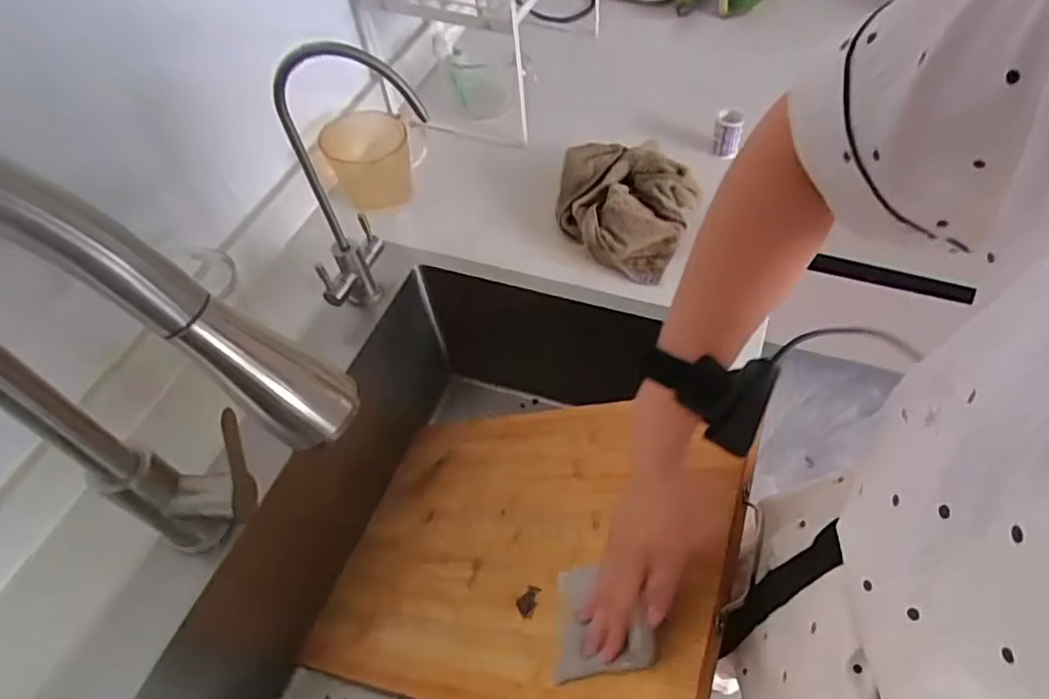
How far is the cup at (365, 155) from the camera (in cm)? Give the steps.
Edge pixels: (365, 110), (365, 213)
True size: about 12.6 cm
Apparent size = 213 - 110 = 103 px
Focal length: about 610 px
Depth = focal length * true size / apparent size = 610 * 12.6 / 103 = 74.6 cm
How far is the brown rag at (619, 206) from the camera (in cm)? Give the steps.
Edge pixels: (556, 204), (698, 204)
True size: about 17.1 cm
Apparent size = 698 - 556 = 142 px
Depth = focal length * true size / apparent size = 610 * 17.1 / 142 = 73.5 cm
